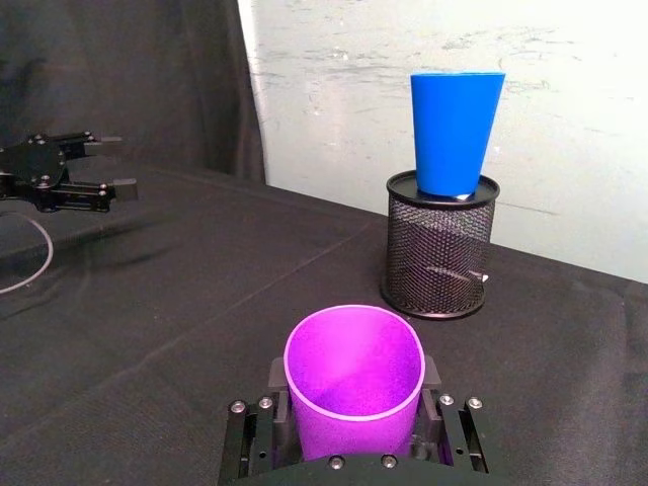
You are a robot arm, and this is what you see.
- the blue cup at (456, 103) longest dimension (centimetres): 8.3
- the blue cup at (456, 103) vs the purple cup at (354, 358) nearer camera: purple cup
- the blue cup at (456, 103) span across (centimetres): 5.0
- camera depth of the dark drape at (152, 73) (centimetres): 82.0
- Distance (the dark drape at (152, 73), the blue cup at (456, 103)) (centimetres): 76.3
